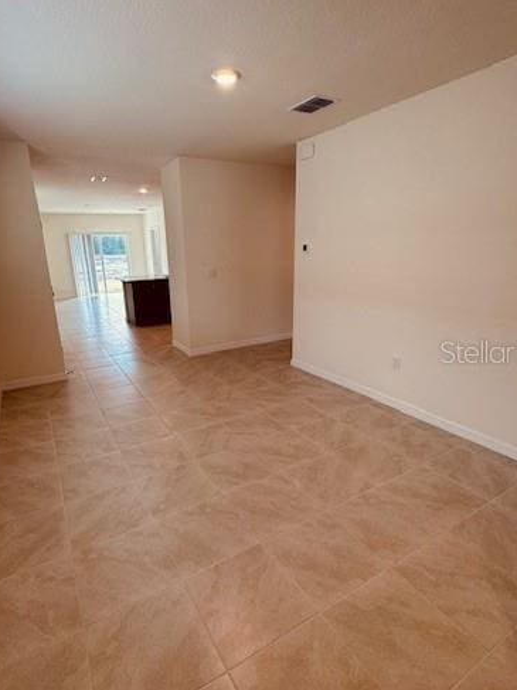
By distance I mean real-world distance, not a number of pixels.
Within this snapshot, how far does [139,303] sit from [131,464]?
4.38m

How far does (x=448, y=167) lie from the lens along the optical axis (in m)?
2.55

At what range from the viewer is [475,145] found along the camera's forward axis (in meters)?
2.40

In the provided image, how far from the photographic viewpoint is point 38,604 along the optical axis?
141cm

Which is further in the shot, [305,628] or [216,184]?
[216,184]

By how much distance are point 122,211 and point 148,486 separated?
372 inches

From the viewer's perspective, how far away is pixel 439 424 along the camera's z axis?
2.86 metres

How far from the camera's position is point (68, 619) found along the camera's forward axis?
1355 mm

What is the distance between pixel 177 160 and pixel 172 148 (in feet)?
1.39

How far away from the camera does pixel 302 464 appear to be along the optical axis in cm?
241

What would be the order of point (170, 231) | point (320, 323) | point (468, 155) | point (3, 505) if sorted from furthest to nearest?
1. point (170, 231)
2. point (320, 323)
3. point (468, 155)
4. point (3, 505)

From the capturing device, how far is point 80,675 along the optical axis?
3.85 feet

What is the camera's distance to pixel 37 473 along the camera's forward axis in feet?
7.41

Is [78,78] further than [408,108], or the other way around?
[408,108]

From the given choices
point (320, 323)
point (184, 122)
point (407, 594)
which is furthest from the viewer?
point (320, 323)

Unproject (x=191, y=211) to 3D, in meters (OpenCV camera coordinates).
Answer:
(-0.82, -1.59, 4.33)

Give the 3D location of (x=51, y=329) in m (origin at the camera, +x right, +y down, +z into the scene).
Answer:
(-2.27, -0.16, 3.80)

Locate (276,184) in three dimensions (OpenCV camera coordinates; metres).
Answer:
(0.22, -2.11, 4.88)

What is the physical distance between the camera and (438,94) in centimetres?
253

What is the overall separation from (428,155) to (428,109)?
285mm

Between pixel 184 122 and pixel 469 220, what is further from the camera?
pixel 184 122

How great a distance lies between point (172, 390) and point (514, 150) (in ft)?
10.4

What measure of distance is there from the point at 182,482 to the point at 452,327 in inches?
84.3
